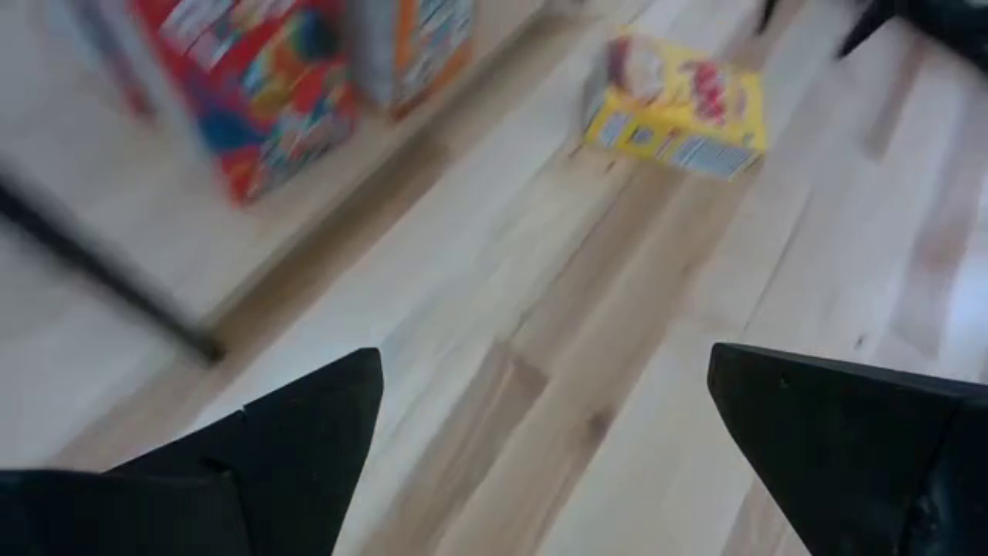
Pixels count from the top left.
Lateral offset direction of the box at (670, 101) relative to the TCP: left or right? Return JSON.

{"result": "right"}

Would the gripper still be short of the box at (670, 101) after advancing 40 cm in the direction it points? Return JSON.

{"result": false}

